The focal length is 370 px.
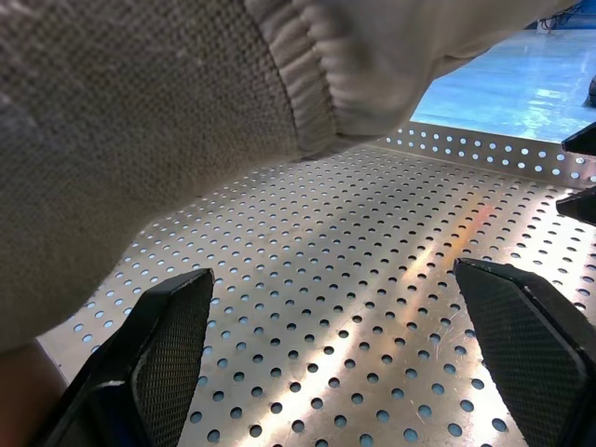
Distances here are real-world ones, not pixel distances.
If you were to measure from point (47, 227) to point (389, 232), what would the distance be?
0.289 meters

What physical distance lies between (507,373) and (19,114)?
0.338 feet

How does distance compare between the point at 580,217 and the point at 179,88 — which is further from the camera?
the point at 580,217

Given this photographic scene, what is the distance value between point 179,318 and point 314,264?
21.8cm

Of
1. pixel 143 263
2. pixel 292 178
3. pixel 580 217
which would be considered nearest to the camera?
pixel 580 217

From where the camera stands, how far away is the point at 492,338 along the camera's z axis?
0.283ft

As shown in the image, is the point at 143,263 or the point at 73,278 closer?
the point at 73,278

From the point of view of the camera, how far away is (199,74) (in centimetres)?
6.3

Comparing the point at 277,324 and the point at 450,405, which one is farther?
the point at 277,324

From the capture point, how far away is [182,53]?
61mm

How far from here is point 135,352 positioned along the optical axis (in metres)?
0.064

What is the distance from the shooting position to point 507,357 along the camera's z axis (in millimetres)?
79

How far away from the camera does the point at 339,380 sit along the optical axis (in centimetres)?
21.0

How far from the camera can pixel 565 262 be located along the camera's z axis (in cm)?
27.8

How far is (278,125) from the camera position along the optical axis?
7.6cm

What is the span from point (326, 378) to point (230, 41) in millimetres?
192

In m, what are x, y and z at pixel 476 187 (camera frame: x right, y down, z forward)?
(0.185, -0.040, 0.382)

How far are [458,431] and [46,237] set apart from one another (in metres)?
0.201

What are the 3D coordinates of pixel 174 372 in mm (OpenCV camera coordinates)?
(-25, 30, 75)

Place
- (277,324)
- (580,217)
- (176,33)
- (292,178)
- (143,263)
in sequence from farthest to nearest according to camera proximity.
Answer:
(292,178) → (143,263) → (277,324) → (580,217) → (176,33)

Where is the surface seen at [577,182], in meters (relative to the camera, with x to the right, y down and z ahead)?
(0.274, -0.043, 0.358)

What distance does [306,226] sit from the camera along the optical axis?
1.110 ft

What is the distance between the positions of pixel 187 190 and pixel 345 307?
0.645 feet
